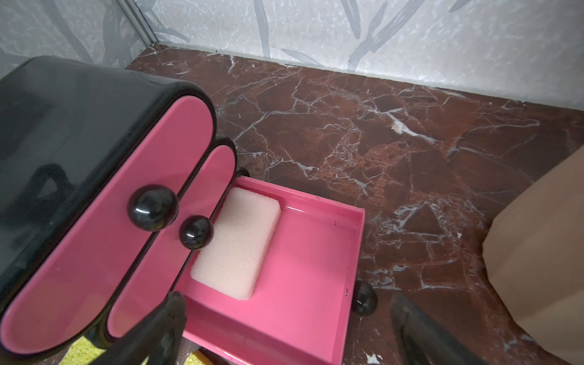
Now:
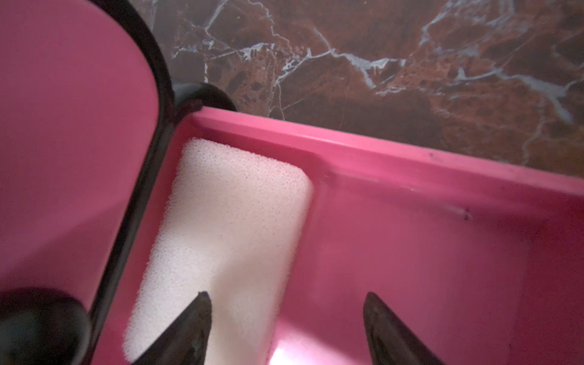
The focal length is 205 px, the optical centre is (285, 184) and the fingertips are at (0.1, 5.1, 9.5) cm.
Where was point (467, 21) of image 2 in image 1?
[339, 158]
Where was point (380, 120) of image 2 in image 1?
[309, 189]
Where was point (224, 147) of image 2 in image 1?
[247, 191]
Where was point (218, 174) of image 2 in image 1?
[244, 200]
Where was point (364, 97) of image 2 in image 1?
[303, 179]
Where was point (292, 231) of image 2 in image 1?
[270, 226]
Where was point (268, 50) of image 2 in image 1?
[264, 155]
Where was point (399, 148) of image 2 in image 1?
[309, 195]
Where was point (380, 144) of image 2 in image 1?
[303, 193]
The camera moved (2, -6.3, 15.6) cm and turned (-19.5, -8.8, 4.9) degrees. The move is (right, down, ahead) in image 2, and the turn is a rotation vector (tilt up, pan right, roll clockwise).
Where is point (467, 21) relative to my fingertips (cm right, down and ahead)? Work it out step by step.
In image 1: (339, 158)
Lens distortion: small
Without the rotation = (339, 158) rotated by (19.5, 8.8, -4.9) degrees = (377, 69)
Parallax in x = 377 − 467 = -90 px
Pixels from centre = 377 − 285 = 92 px
Depth = (focal length × move right − pixels from centre × move ahead) / parallax = (205 × 2 − 92 × 15.6) / (-90) = (410 − 1435.2) / (-90) = -1025.2 / (-90) = 11.4 cm
Right of the camera ≈ 10.2 cm
Down from the camera ≈ -8.5 cm
Offset = (right, down, depth) − fingertips = (10.2, -8.5, 11.4) − (0.1, 5.1, 9.5) = (10.1, -13.6, 1.9) cm
Would closing now pinch that exact spot? no
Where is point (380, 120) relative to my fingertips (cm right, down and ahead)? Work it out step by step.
In image 1: (309, 189)
Lens distortion: small
Without the rotation = (309, 189) rotated by (19.5, 8.8, -4.9) degrees = (341, 112)
Parallax in x = 341 − 380 = -39 px
Pixels from centre = 341 − 285 = 56 px
Depth = (focal length × move right − pixels from centre × move ahead) / parallax = (205 × 2 − 56 × 15.6) / (-39) = (410 − 873.6) / (-39) = -463.6 / (-39) = 11.9 cm
Right of the camera ≈ 5.5 cm
Down from the camera ≈ -3.5 cm
Offset = (right, down, depth) − fingertips = (5.5, -3.5, 11.9) − (0.1, 5.1, 9.5) = (5.4, -8.6, 2.4) cm
Would closing now pinch that exact spot? no
